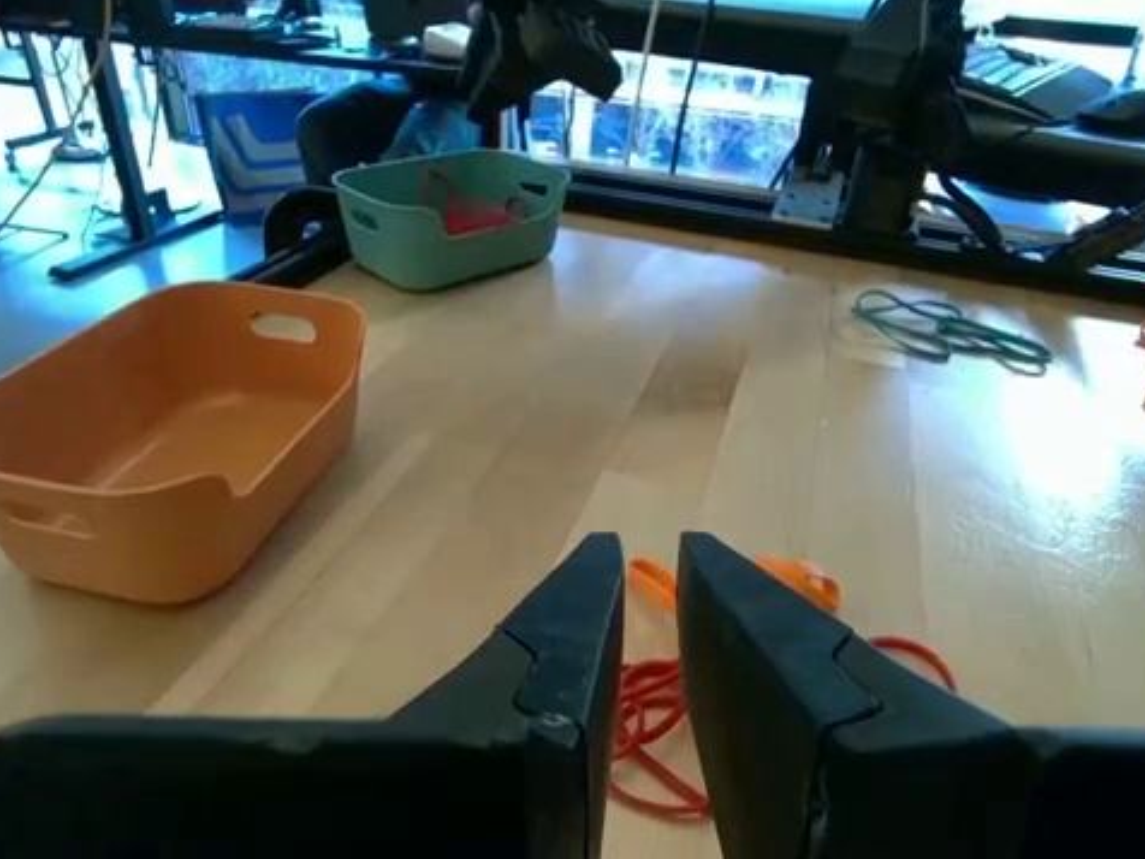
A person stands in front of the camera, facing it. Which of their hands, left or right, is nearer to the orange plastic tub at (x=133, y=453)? right
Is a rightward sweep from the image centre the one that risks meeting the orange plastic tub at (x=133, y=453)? no
